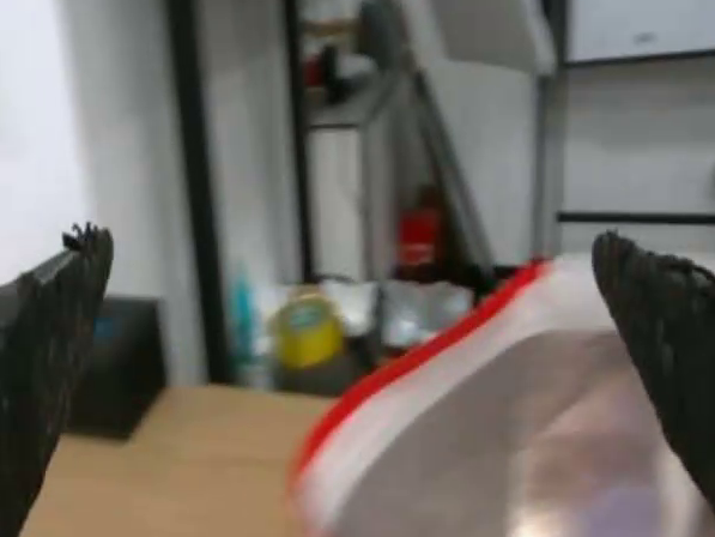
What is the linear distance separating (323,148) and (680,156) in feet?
5.629

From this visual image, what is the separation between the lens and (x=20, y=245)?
0.799 m

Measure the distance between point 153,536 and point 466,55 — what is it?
5.141 ft

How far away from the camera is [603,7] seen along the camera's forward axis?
2.382 metres

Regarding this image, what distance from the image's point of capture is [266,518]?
0.598m

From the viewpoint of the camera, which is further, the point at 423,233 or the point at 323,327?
the point at 423,233

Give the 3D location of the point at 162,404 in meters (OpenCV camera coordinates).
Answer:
(-0.261, 0.136, 0.761)

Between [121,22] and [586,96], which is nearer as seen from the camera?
[121,22]

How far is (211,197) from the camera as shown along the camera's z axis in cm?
88.3

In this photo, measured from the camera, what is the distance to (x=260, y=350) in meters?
1.098

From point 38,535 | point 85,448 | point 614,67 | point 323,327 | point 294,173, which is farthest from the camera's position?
point 614,67

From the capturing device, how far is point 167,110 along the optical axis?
0.907 metres

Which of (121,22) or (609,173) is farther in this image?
(609,173)

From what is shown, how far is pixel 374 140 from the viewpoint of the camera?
6.629 feet

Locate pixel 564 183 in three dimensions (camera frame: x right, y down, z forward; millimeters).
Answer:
(945, -294, 2776)

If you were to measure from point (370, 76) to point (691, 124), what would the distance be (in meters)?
1.411

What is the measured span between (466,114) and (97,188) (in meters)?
2.270

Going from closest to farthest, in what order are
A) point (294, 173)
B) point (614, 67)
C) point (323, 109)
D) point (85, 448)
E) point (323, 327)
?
point (85, 448), point (323, 327), point (294, 173), point (323, 109), point (614, 67)

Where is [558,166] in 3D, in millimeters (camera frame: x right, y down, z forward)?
(909, -352, 2746)

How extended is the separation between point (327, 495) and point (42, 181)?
0.713m

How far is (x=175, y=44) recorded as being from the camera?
2.642 feet

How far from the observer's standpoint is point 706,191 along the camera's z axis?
8.755 ft

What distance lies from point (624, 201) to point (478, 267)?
0.678 metres
